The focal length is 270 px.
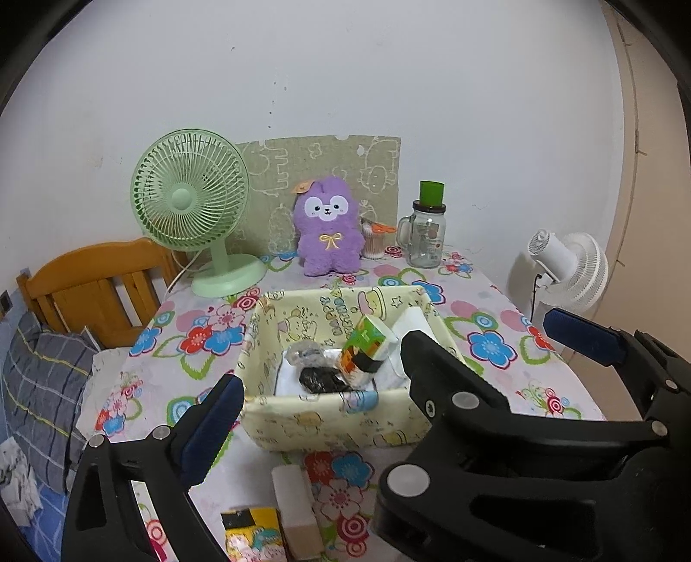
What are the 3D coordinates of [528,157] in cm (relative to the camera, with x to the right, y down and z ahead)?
(54.7, -43.8, 57.7)

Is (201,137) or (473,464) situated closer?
(473,464)

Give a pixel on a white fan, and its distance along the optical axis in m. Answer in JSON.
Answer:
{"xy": [570, 268], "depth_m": 0.572}

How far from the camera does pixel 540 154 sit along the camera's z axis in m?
0.573

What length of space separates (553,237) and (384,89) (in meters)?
0.586

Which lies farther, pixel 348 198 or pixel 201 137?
pixel 348 198

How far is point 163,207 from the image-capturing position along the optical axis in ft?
1.078

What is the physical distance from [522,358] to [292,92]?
2.223 feet

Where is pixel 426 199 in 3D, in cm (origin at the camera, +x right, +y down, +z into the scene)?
(16.1, -21.0, 49.9)

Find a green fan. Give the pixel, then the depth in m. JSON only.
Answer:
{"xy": [194, 208], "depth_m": 0.346}

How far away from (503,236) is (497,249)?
47 mm

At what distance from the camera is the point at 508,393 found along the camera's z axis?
28.2 centimetres

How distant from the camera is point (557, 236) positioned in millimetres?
740

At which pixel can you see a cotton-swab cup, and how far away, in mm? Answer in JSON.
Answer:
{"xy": [374, 242], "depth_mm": 587}

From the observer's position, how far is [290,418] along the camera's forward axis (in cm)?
18.5

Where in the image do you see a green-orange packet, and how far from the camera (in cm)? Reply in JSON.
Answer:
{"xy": [365, 344], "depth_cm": 28.4}

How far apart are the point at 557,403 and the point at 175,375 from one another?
0.529 m

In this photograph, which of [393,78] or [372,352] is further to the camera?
[393,78]

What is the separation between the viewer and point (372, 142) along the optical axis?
53.5 centimetres

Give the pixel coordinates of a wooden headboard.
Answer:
(95, 285)

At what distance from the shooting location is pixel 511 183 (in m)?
0.623

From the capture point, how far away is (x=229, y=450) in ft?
0.755

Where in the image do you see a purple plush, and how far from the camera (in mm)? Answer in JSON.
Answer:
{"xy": [328, 234], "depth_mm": 514}
